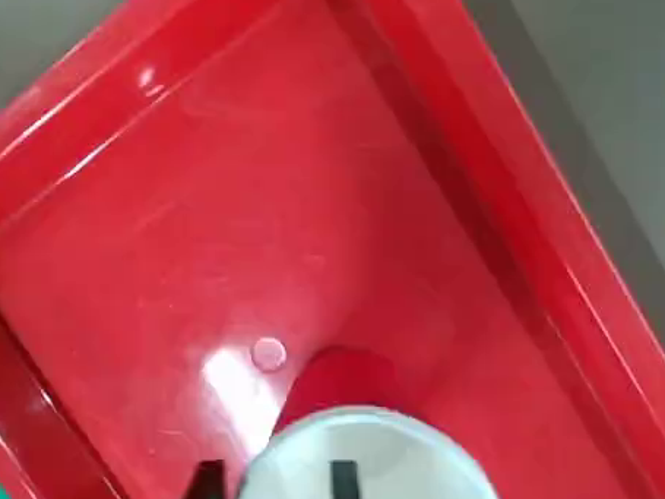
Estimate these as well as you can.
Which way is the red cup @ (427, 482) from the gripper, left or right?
right
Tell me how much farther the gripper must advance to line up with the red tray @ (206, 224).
8.7cm
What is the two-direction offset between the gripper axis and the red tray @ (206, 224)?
left: 3.5cm, up: 7.1cm
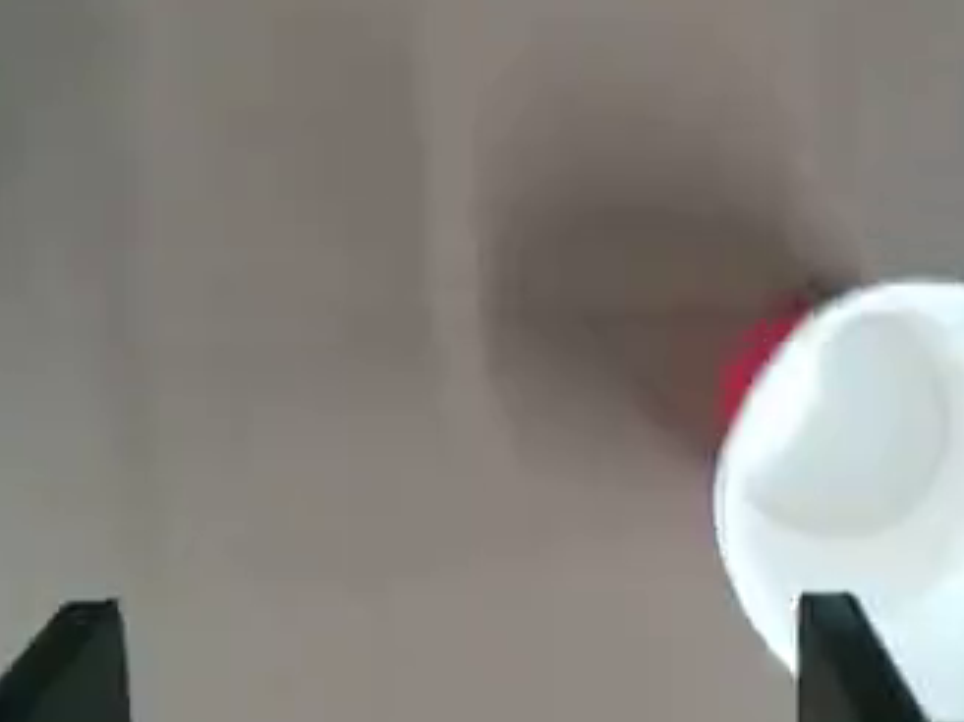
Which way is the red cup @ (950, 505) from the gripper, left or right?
right
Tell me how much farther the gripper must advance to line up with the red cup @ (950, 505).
10.5cm
